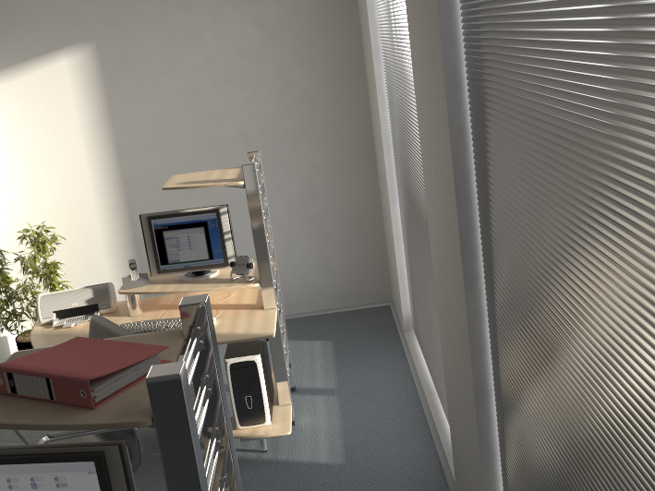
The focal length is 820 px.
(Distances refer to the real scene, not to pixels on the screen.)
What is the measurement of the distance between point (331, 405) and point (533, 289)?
10.1ft

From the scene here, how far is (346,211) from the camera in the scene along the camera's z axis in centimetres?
644

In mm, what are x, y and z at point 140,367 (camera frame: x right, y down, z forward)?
(-439, 288, 1964)

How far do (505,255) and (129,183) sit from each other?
4458mm

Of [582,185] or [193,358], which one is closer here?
[582,185]

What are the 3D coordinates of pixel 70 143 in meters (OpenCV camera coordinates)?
(-1.93, -0.77, 6.24)

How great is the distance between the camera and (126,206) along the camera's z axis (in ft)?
20.9

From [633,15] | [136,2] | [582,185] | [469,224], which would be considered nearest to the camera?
[633,15]

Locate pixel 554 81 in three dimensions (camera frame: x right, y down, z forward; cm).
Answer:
(47, -34, 168)

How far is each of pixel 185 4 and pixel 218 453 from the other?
449cm

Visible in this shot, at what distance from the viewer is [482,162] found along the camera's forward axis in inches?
100

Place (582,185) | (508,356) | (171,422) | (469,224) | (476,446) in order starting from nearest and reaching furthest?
(582,185) < (171,422) < (508,356) < (469,224) < (476,446)

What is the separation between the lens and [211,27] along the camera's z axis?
605cm

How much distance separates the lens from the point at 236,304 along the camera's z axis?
481cm

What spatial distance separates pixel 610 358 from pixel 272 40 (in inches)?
194

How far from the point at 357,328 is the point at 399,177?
1423mm

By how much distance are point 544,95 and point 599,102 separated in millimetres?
352

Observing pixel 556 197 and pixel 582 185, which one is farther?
pixel 556 197

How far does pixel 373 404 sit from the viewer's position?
4.95 metres

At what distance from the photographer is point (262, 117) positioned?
6.23m

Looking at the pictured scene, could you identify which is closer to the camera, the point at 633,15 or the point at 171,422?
the point at 633,15

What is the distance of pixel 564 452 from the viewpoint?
2.02 m

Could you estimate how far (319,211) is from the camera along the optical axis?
21.1 feet
